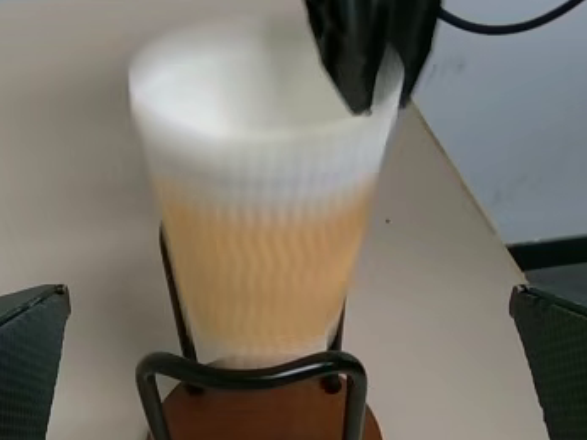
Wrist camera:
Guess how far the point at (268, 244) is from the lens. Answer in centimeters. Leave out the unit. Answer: 18.5
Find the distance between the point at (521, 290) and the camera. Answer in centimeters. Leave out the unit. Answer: 10.6
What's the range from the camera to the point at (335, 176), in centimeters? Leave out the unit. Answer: 17.4
